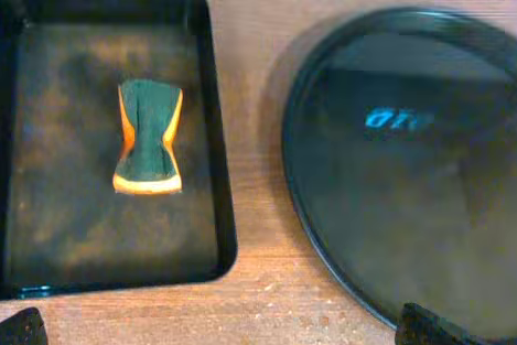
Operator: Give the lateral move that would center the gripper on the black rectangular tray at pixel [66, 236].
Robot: 12.7 centimeters to the left
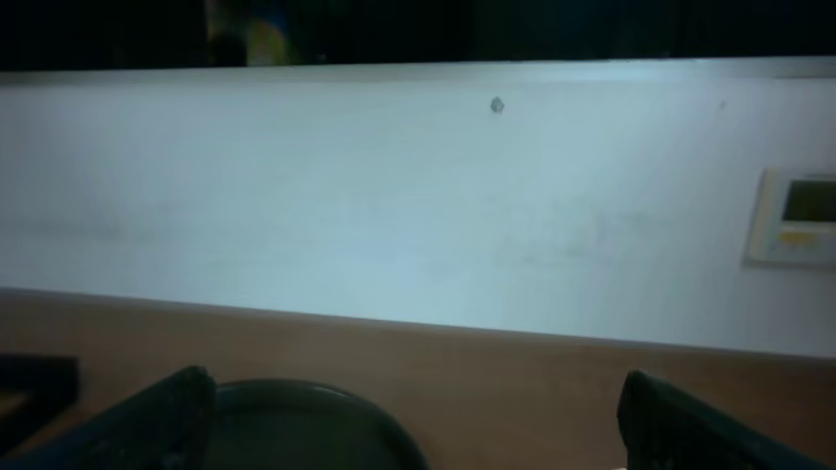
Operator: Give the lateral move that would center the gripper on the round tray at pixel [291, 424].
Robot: 13.3 centimeters to the left
